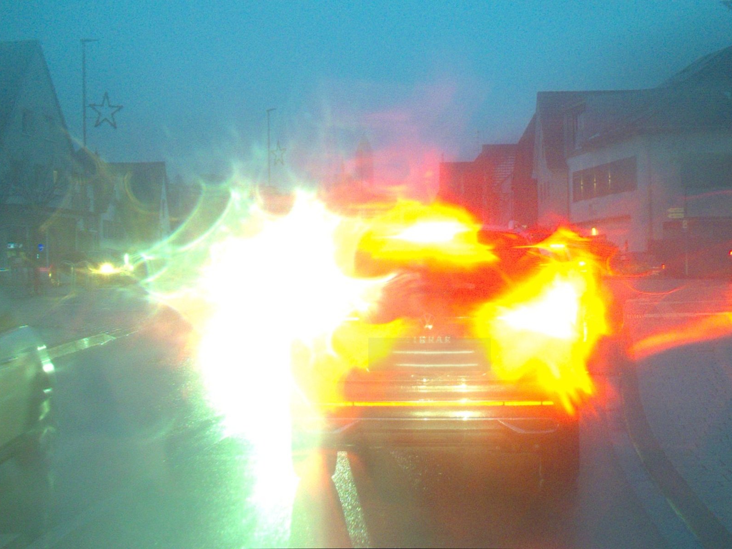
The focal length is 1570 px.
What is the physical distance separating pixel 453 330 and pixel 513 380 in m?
0.45

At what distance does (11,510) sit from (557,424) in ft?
10.4

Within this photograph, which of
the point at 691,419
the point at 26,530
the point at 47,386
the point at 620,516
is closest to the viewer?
the point at 620,516

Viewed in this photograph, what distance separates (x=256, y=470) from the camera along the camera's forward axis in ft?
34.7

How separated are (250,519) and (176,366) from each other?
34.0 feet

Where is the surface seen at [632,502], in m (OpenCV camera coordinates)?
(1.60, 1.36, 9.41)

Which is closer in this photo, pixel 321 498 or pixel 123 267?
pixel 321 498

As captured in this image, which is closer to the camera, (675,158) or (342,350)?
(342,350)

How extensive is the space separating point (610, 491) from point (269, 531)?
221cm

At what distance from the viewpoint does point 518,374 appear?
9001 millimetres

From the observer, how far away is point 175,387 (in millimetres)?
16953

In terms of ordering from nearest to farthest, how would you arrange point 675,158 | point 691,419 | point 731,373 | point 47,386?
1. point 47,386
2. point 691,419
3. point 731,373
4. point 675,158

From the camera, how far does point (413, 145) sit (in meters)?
9.04

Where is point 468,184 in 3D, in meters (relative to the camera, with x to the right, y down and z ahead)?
(0.59, -0.52, 9.05)

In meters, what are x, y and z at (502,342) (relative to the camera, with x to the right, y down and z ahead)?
(0.78, 0.39, 9.03)

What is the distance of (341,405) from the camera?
9065mm

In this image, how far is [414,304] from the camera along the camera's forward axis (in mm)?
9062

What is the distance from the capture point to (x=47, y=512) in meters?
9.20

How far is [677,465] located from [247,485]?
3.01 m

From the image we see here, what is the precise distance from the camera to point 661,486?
385 inches

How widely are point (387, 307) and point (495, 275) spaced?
651mm

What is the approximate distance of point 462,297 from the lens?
358 inches

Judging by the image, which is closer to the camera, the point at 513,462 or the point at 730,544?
the point at 730,544
